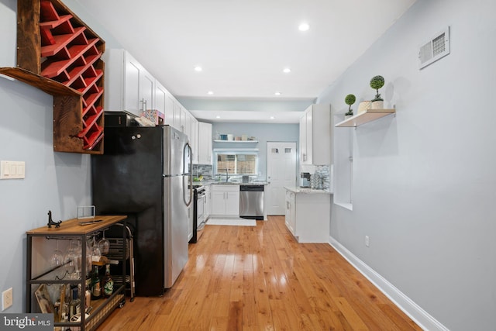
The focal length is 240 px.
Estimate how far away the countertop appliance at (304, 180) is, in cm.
514.1
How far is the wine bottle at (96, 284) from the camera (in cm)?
208.6
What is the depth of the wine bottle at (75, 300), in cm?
184.7
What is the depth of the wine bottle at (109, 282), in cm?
209.0
